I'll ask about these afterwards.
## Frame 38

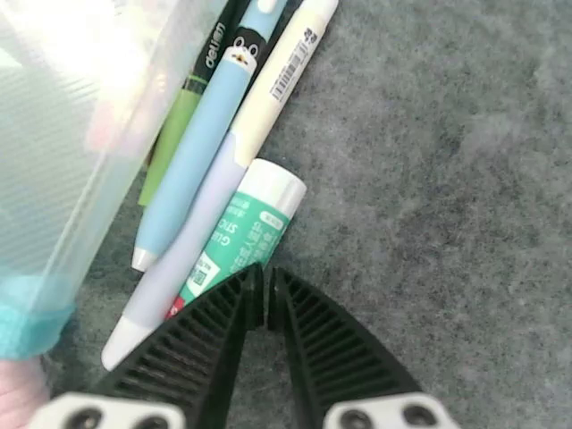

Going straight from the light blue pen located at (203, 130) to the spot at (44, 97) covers 5.1 cm.
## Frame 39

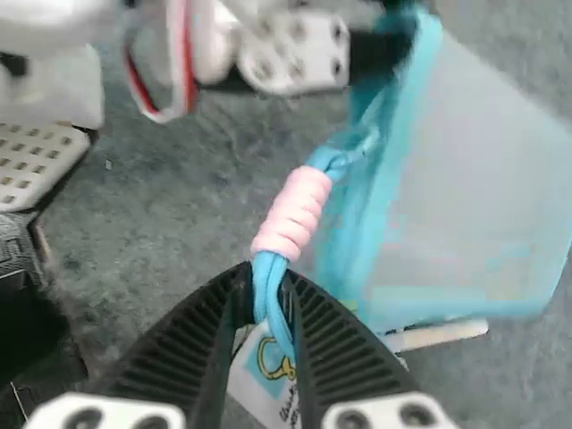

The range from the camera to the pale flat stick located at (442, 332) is 26.9 cm.
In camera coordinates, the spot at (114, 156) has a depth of 23.8 cm.
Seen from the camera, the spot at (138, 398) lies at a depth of 7.9 cm.
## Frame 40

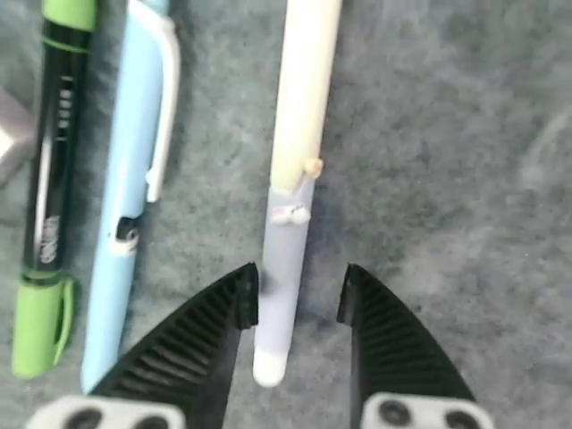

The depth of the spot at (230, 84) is 10.8 cm.
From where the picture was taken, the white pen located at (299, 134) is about 10.6 cm away.
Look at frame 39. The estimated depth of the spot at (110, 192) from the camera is 23.8 cm.
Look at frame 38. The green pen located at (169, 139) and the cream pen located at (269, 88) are 3.6 cm apart.
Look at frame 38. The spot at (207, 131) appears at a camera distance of 12.8 cm.
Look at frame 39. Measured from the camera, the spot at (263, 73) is 10.5 cm away.
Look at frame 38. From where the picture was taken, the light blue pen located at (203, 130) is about 12.8 cm away.
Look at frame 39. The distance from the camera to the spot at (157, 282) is 24.3 cm.
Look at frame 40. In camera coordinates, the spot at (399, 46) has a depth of 10.3 cm.
